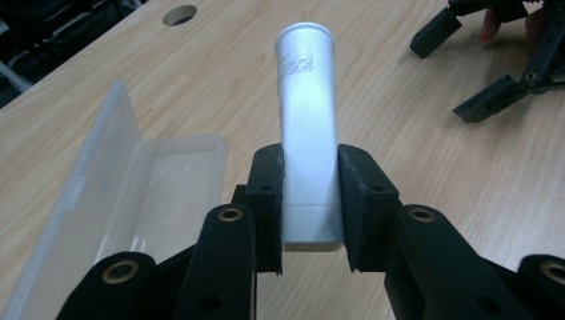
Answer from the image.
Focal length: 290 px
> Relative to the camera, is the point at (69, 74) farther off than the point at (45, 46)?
No
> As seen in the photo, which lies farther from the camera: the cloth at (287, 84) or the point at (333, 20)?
Not in frame
